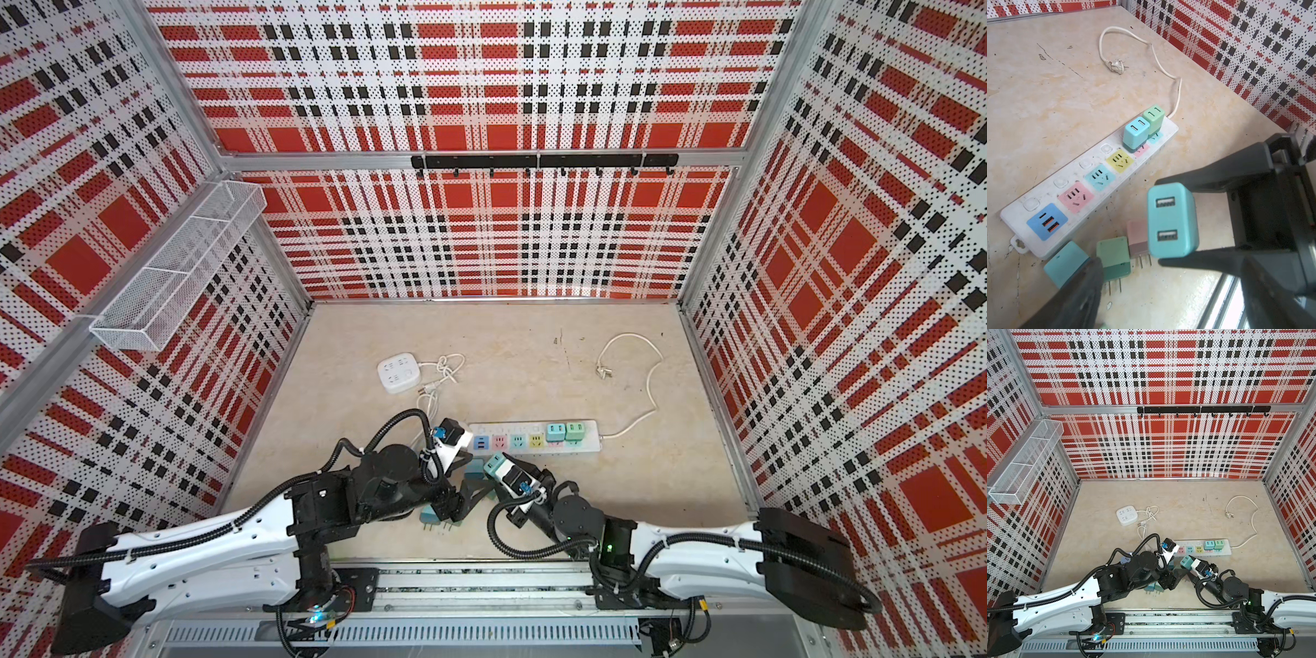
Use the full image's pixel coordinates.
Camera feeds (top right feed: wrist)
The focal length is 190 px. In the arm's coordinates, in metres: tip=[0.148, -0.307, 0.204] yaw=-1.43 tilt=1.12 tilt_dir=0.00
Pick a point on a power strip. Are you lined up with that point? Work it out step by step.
Power strip: pixel (1044, 193)
Spot straight below the gripper: (1131, 292)
Offset right in the picture ~ -0.132 m
Offset up in the picture ~ 0.102 m
Picture right, in the arm's axes = (cos(yaw), sin(yaw)) = (cos(-1.43), sin(-1.43)) = (0.140, -0.990)
Picture up, in the arm's axes = (-sin(yaw), cos(yaw)) = (0.990, 0.140)
Move = offset right * picture right + offset up * picture up = -0.132 * (0.140, -0.990) + 0.102 * (0.990, 0.140) = (0.082, 0.145) m
Goal = tip + move = (0.148, -0.307) + (0.082, 0.145) = (0.230, -0.162) m
Length of the move = sqrt(0.082**2 + 0.145**2) = 0.167 m
Lined up (within 0.02 m)? 0.167 >= 0.02, so no
